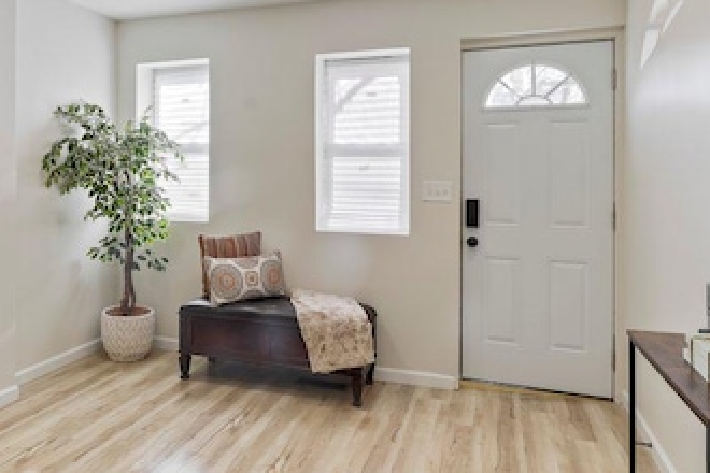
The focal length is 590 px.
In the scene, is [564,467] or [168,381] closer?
[564,467]

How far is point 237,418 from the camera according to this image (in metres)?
3.14

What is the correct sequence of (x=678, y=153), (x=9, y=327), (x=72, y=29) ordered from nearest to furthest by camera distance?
(x=678, y=153)
(x=9, y=327)
(x=72, y=29)

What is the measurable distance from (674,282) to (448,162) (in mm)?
1448

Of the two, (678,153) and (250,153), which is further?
(250,153)

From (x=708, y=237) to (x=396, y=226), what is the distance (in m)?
1.95

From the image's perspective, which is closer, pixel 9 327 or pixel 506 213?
pixel 9 327

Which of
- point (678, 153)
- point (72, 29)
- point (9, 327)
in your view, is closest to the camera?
point (678, 153)

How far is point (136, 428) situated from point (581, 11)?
3.26m

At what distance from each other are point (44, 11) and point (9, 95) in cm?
72

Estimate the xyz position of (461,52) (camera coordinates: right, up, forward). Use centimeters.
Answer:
(61, 112, 366)

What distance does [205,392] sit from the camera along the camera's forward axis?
3454 mm

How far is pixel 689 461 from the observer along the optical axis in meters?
2.46

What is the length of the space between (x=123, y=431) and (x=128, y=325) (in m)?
1.11

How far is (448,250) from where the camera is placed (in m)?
3.72

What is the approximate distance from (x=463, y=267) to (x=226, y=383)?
162 cm

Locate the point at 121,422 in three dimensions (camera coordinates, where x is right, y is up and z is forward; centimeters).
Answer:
(-121, -95, 295)

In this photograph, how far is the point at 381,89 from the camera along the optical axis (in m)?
3.86

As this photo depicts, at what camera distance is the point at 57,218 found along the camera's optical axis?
3.56 metres

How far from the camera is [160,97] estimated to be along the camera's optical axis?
420 cm

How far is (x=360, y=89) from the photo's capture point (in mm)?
3887

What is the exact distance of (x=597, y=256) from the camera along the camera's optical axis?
142 inches

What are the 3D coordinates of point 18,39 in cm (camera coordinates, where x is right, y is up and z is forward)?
(-199, 116, 316)
